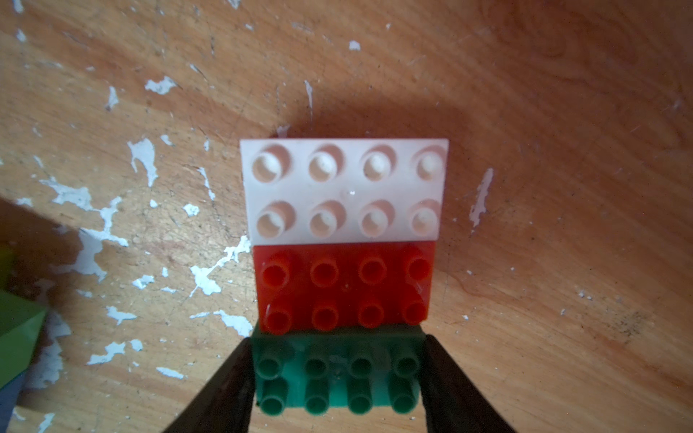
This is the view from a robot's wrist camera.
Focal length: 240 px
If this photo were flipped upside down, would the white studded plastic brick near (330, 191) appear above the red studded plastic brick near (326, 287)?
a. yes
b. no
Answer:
b
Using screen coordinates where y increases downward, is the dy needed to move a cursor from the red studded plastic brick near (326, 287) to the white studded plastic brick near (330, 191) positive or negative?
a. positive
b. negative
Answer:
b
